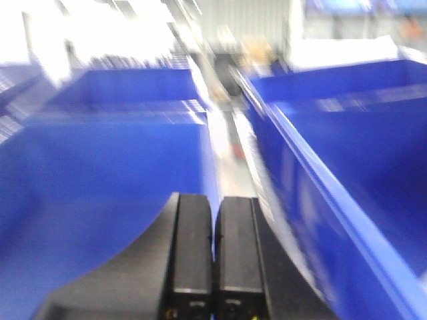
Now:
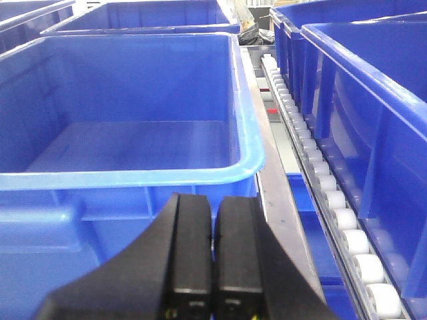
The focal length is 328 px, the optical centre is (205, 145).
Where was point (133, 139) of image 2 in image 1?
[106, 222]
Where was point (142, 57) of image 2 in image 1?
[119, 141]
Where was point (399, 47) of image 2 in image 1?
[358, 131]
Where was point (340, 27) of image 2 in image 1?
[304, 114]
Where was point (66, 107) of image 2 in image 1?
[40, 187]
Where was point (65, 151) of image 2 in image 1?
[36, 238]
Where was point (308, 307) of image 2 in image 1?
on the gripper
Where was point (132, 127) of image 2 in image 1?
[106, 206]
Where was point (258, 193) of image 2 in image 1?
hidden
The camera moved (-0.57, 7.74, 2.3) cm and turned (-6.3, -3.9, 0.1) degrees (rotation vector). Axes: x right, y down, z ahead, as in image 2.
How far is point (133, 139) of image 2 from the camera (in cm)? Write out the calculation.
Same point in image 1: (106, 222)
Lens distortion: small
With the camera's turn undone = (106, 222) rotated by (6.3, 3.9, -0.1) degrees = (132, 184)
Disparity in y = 184 - 139 = 45 px
Pixels from centre = 184 - 145 = 39 px
Depth = (focal length × move down - pixels from centre × move ahead) / disparity = (328 × 7.74 - 39 × 2.3) / 45 = (2538.72 - 89.7) / 45 = 2449.02 / 45 = 54.4 cm
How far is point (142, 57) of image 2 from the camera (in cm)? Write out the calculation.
Same point in image 1: (119, 141)
Lens distortion: small
With the camera's turn undone = (119, 141) rotated by (6.3, 3.9, -0.1) degrees = (142, 105)
Disparity in y = 105 - 57 = 48 px
Pixels from centre = 105 - 145 = -40 px
Depth = (focal length × move down - pixels from centre × move ahead) / disparity = (328 × 7.74 - (-40) × 2.3) / 48 = (2538.72 - (-92)) / 48 = 2630.72 / 48 = 54.8 cm
